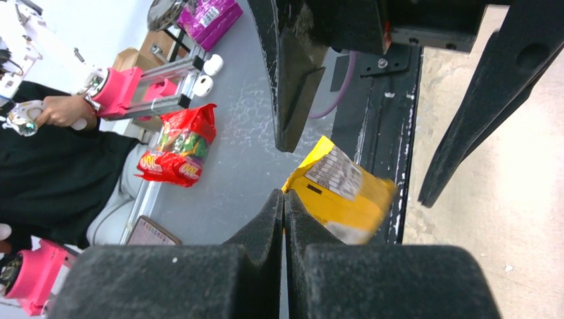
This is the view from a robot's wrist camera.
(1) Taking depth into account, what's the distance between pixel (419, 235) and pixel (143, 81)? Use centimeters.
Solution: 83.9 centimeters
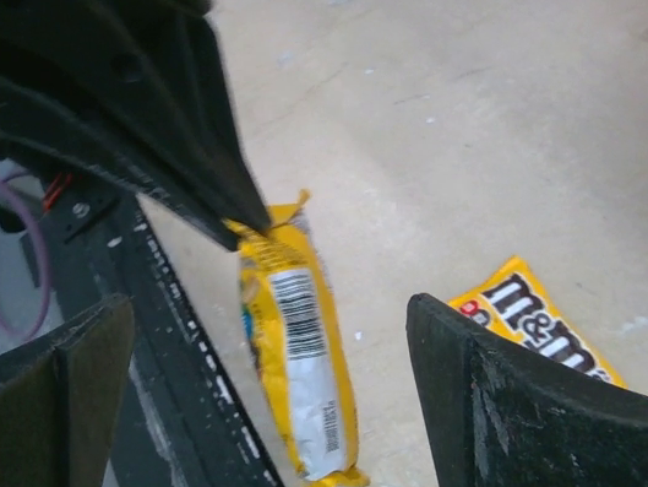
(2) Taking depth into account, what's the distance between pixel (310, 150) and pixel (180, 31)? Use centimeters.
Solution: 26.1 centimeters
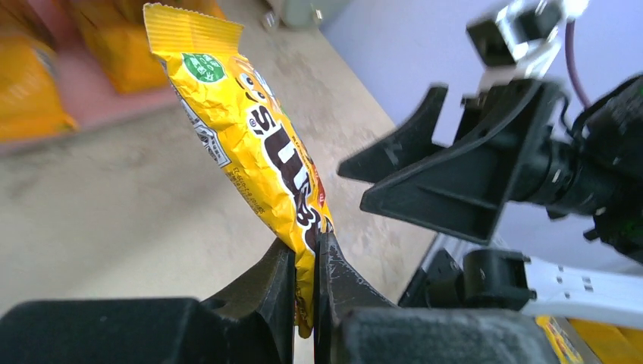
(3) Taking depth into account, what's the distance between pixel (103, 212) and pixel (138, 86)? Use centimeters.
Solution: 13.1 centimeters
